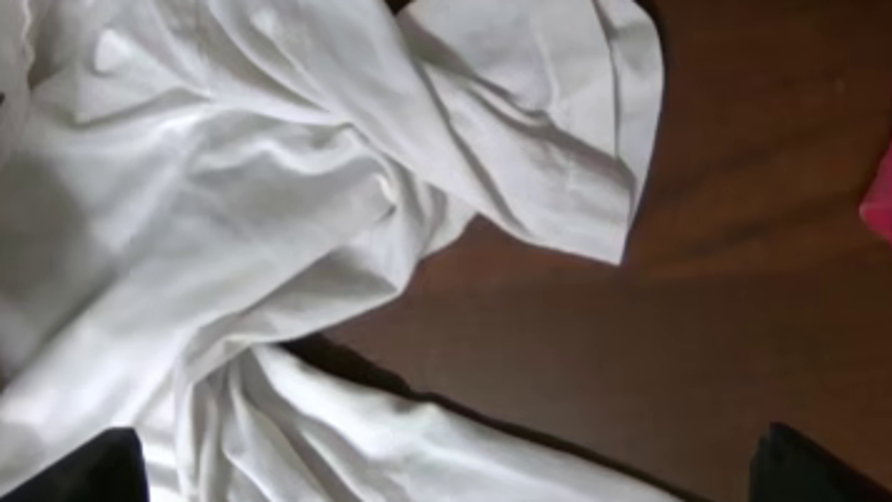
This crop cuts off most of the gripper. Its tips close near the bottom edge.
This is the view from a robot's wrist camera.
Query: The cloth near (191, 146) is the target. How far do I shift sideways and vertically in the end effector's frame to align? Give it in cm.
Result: left 10.1 cm, then down 4.4 cm
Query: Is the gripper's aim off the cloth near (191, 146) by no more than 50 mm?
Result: no
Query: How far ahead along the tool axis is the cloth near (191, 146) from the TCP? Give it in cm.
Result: 22.9 cm
